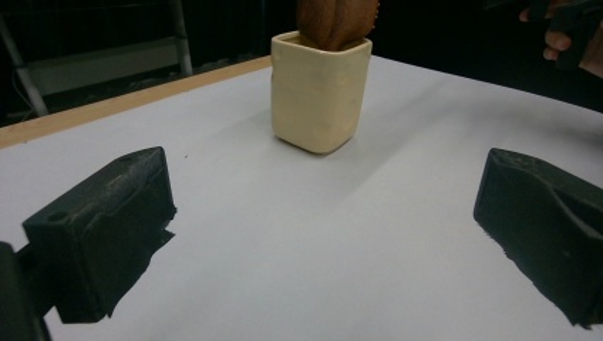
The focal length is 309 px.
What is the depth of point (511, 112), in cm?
45.9
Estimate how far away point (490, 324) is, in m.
0.188
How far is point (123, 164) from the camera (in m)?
0.073
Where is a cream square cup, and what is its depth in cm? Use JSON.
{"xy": [318, 91], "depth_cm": 28.5}
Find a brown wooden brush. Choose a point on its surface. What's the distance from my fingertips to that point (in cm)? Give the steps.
Where the fingertips would meet: pixel (329, 187), depth ≈ 11.2 cm
Brown wooden brush: pixel (337, 20), depth ≈ 28.6 cm
Ahead = object depth - fingertip depth = 28.6 - 11.2 = 17.4 cm
Right of the fingertips ≈ 2.4 cm
Down from the fingertips ≈ -14.6 cm
Straight-line distance = sqrt(ahead^2 + right^2 + down^2) = sqrt(17.4^2 + 2.4^2 + (-14.6)^2) = 22.8 cm
